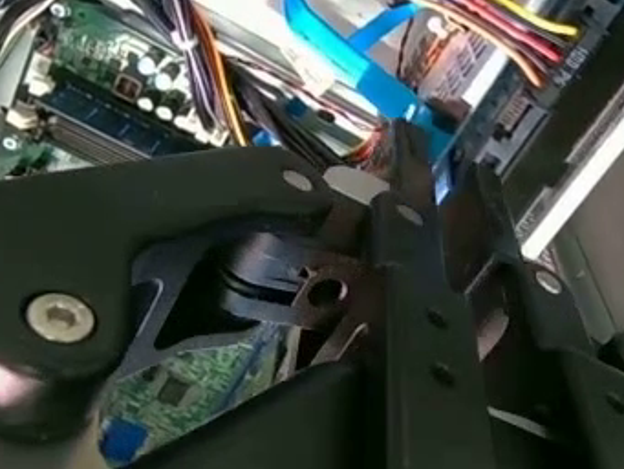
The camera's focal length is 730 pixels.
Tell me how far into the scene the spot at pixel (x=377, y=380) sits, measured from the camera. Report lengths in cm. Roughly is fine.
9cm

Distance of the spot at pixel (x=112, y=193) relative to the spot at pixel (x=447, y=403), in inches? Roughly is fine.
2in

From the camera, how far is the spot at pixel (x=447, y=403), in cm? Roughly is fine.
8cm

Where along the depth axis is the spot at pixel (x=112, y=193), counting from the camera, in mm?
95mm

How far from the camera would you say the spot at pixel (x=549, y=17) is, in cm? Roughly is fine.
18cm

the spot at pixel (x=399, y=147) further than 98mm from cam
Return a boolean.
true

